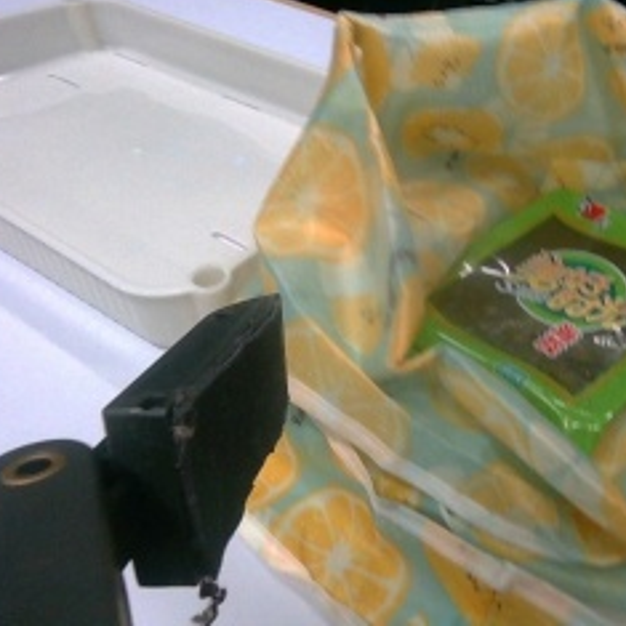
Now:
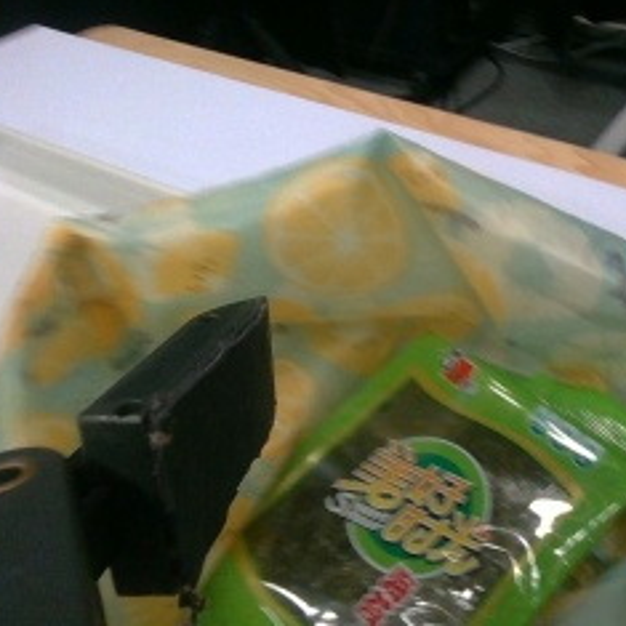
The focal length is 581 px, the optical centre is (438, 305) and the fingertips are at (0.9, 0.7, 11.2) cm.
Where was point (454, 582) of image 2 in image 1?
[609, 333]
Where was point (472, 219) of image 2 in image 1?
out of view
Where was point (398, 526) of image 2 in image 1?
[558, 300]
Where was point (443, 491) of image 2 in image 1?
[591, 282]
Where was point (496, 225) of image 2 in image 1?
out of view
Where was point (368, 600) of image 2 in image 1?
[544, 339]
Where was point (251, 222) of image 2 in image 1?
[493, 35]
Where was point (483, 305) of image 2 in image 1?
out of view
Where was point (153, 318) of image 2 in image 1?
[394, 106]
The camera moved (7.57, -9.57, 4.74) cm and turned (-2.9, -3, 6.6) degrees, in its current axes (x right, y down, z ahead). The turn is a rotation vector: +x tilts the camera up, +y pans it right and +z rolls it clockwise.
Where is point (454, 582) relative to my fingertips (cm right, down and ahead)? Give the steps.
Same point in image 1: (609, 333)
Lens distortion: small
With the camera's turn undone = (609, 333) rotated by (2.9, 3, -6.6) degrees = (643, 282)
Disparity in y = 282 − 582 = -300 px
Pixels from centre = 282 − 305 = -23 px
Depth = (focal length × move down − pixels from centre × move ahead) / disparity = (581 × (-9.57) − (-23) × 4.74) / (-300) = (-5560.17 − (-109.02)) / (-300) = -5451.15 / (-300) = 18.2 cm
Right of the camera = (x − centre x) × depth / focal length = (454 − 438) × 18.2 / 581 = 0.5 cm
Down from the camera = (y − centre y) × depth / focal length = (582 − 305) × 18.2 / 581 = 8.7 cm
From the fingertips = (right, down, depth) − fingertips = (0.5, 8.7, 18.2) − (0.9, 0.7, 11.2) = (-0.4, 8.0, 7.0) cm
Is that point where the fingertips would close? no
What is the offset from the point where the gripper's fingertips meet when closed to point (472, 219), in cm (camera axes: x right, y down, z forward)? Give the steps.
Same point in image 1: out of view, so can't triangulate
Depth by eye ≈ 17.8 cm
Right of the camera = (x − centre x) × depth / focal length = (472 − 438) × 17.8 / 581 = 1.0 cm
Down from the camera = (y − centre y) × depth / focal length = (219 − 305) × 17.8 / 581 = -2.6 cm
From the fingertips = (right, down, depth) − fingertips = (1.0, -2.6, 17.8) − (0.9, 0.7, 11.2) = (0.1, -3.3, 6.6) cm
Is that point where the fingertips would close? no
